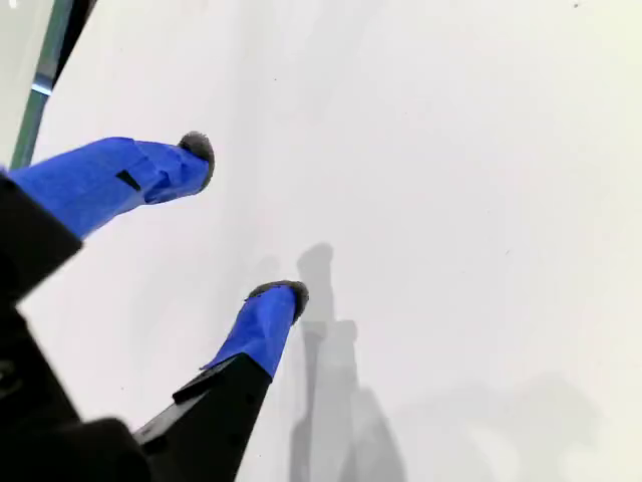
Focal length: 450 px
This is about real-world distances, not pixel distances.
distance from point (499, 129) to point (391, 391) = 0.09m.
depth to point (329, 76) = 0.20m.
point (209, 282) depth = 0.24m.
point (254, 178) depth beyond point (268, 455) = 0.05m.
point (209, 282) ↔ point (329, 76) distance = 0.12m.
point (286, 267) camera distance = 0.20m.
